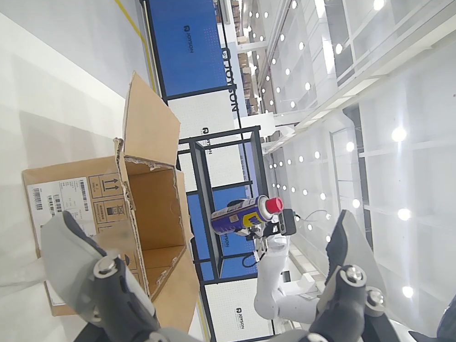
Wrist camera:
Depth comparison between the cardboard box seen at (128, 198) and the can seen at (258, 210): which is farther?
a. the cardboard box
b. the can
b. the can
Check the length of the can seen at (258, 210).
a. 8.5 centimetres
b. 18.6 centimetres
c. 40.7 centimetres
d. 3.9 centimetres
b. 18.6 centimetres
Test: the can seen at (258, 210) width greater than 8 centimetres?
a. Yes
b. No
b. No
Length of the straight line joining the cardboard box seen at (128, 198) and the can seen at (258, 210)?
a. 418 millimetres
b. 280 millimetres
b. 280 millimetres
